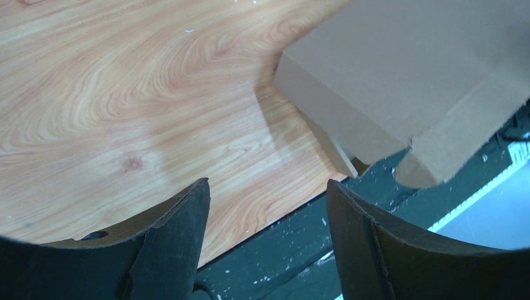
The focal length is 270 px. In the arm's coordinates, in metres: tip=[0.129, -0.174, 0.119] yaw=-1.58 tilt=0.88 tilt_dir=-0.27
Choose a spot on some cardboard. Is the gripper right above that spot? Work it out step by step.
Cardboard: pixel (404, 76)
Where the gripper would land: (231, 163)
Offset right in the picture: about 0.114 m
Offset up in the picture: about 0.073 m
Picture right, in the arm's axes = (cos(yaw), sin(yaw)) = (cos(-1.58), sin(-1.58)) = (-0.009, -1.000)
Picture up, in the arm's axes = (-sin(yaw), cos(yaw)) = (1.000, -0.009)
Move = offset right * picture right + offset up * picture up = 0.114 * (-0.009, -1.000) + 0.073 * (1.000, -0.009) = (0.072, -0.115) m
New position = tip + move = (0.129, -0.174) + (0.072, -0.115) = (0.201, -0.289) m
Length of the move = sqrt(0.072^2 + (-0.115)^2) = 0.136 m
Lined up (within 0.02 m)? 0.136 >= 0.02, so no
